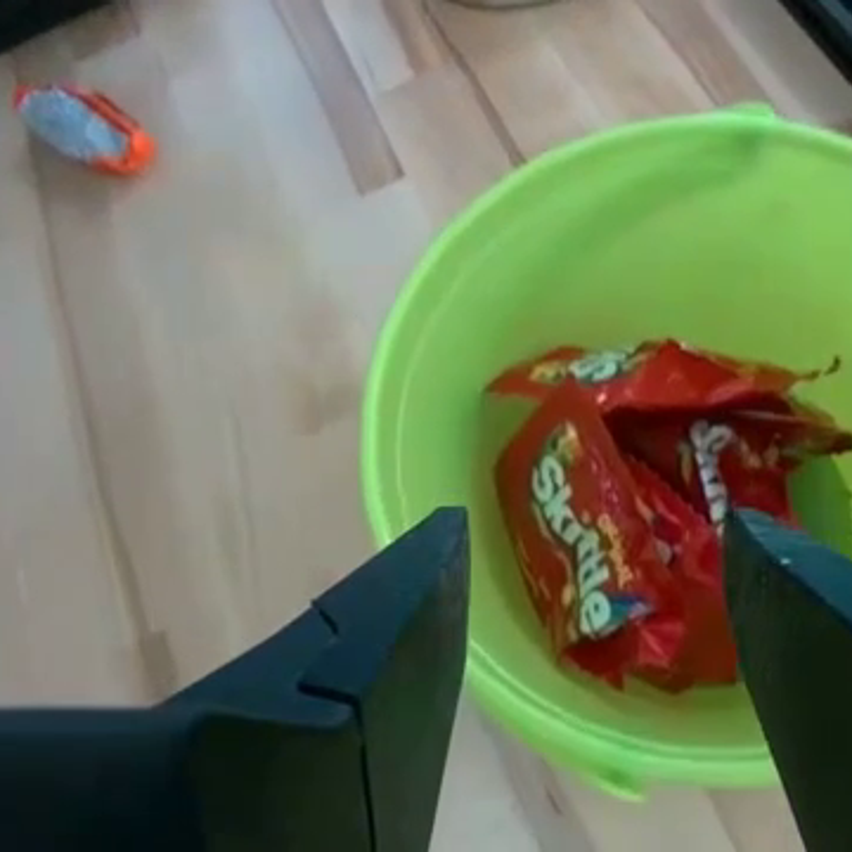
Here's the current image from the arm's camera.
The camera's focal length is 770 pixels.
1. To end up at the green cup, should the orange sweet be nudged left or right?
right
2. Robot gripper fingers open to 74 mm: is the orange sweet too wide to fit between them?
nope
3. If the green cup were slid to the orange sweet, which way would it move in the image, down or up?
up
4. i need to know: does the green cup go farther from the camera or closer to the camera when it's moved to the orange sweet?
farther
